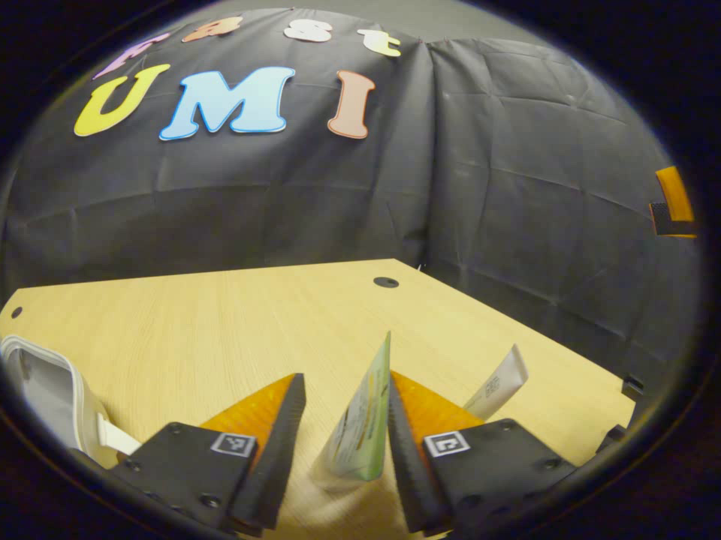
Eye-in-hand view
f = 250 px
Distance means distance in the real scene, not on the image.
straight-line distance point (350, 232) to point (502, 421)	0.808 m
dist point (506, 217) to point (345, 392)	0.778 m
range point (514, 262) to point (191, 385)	0.909 m
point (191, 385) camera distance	0.174 m
